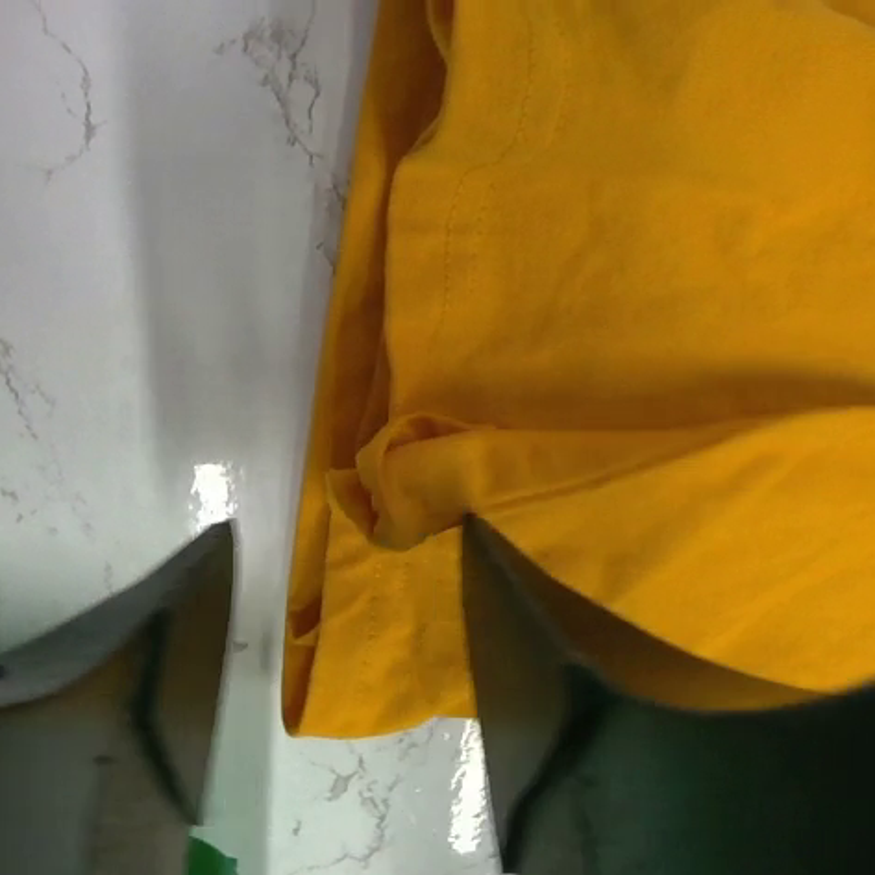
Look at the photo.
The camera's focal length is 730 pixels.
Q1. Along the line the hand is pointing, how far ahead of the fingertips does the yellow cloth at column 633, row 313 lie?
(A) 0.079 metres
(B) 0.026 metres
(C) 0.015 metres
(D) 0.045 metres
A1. D

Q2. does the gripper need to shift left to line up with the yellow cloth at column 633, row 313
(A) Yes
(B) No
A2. B

